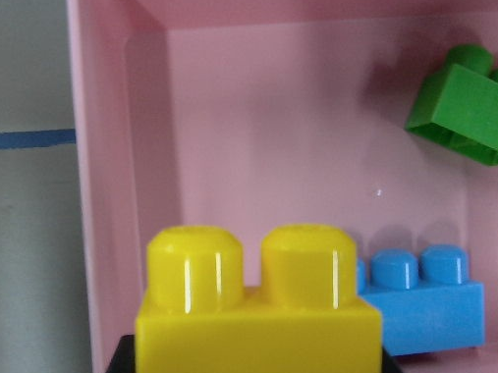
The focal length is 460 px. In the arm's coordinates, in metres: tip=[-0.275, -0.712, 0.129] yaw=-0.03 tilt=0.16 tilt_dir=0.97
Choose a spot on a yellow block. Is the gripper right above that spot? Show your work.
Yellow block: pixel (258, 342)
Going straight down, the gripper lands at: (252, 348)
Offset right in the image ≈ -0.003 m
Offset up in the image ≈ 0.014 m
Image right, in the arm's axes = (cos(yaw), sin(yaw)) = (cos(-0.03), sin(-0.03)) = (1.000, -0.030)
Image up, in the arm's axes = (-sin(yaw), cos(yaw)) = (0.030, 1.000)
Move = offset right · image right + offset up · image up = -0.003 · (1.000, -0.030) + 0.014 · (0.030, 1.000) = (-0.003, 0.014) m
Target = tip + move = (-0.275, -0.712) + (-0.003, 0.014) = (-0.278, -0.698) m
Length of the move = √((-0.003)² + 0.014²) = 0.014 m
Lined up (within 0.02 m)? 0.014 < 0.02, so yes
